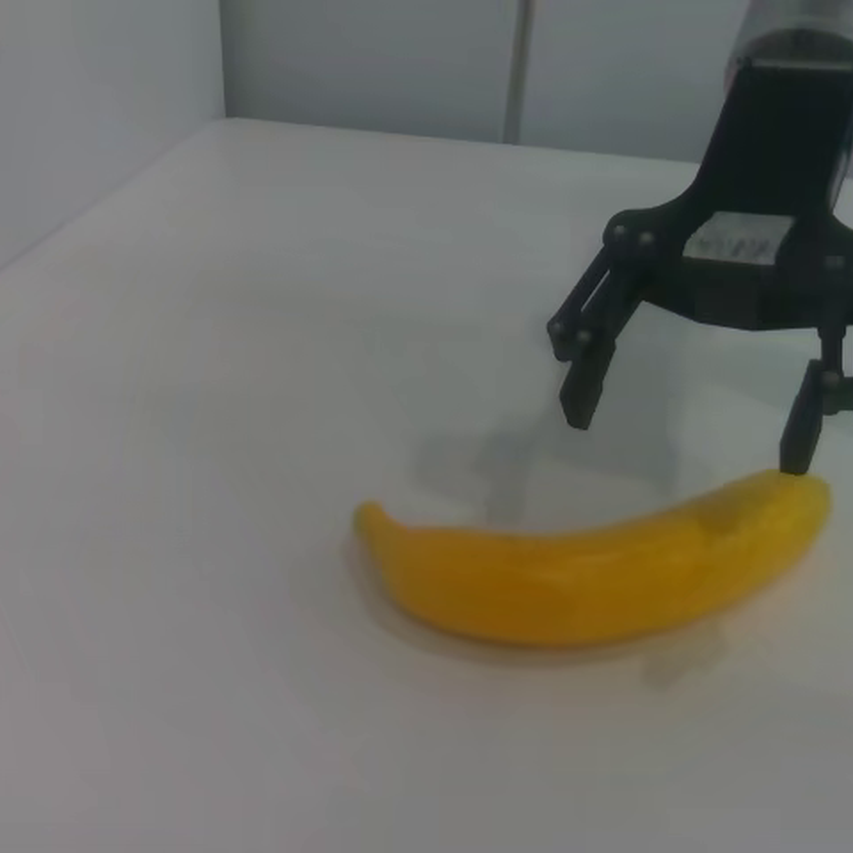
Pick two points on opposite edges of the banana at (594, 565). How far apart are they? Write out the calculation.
True span ~ 15.6 cm
Edge pixels: (385, 582), (808, 548)
Apparent span = sqrt((808 - 385)**2 + (582 - 548)**2) = 424 px
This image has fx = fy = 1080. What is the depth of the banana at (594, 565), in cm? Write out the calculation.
Distance = focal length * true span / apparent span = 1080 * 15.6 / 424 = 39.7 cm
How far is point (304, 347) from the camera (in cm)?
55.4
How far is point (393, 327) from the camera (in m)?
0.57
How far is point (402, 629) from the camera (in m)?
0.38
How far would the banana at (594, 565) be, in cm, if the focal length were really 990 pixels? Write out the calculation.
Distance = focal length * true span / apparent span = 990 * 15.6 / 424 = 36.4 cm
